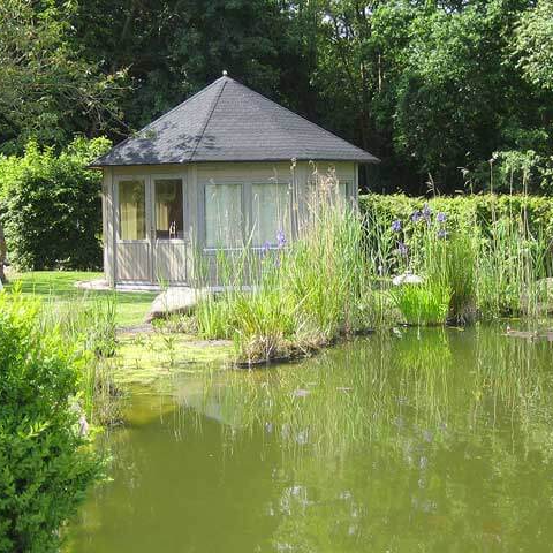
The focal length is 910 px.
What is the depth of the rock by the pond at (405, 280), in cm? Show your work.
Edge pixels: (391, 281), (422, 278)
Physical size ≈ 34.8 cm
Apparent size = √((422 - 391)² + (281 - 278)²) = 31 px
Distance = focal length · physical size / apparent size = 910 · 34.8 / 31 = 1021.5 cm
